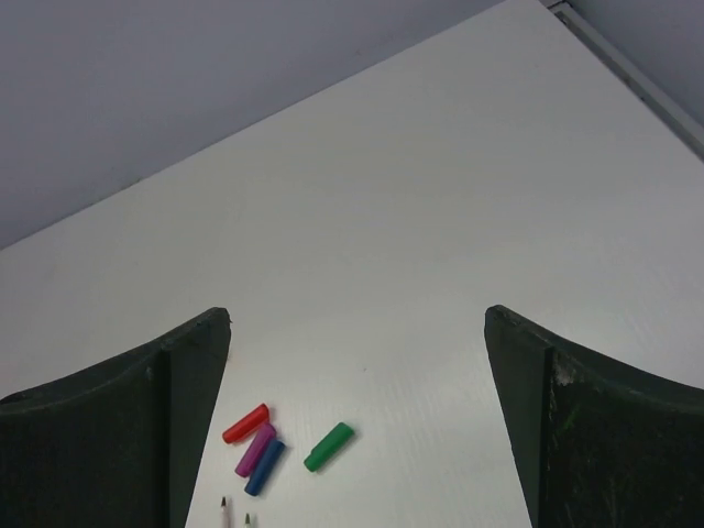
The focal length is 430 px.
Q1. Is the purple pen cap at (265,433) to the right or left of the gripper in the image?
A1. Left

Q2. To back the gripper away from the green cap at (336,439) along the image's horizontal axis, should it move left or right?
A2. Right

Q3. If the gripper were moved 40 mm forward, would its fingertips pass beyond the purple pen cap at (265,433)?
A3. Yes

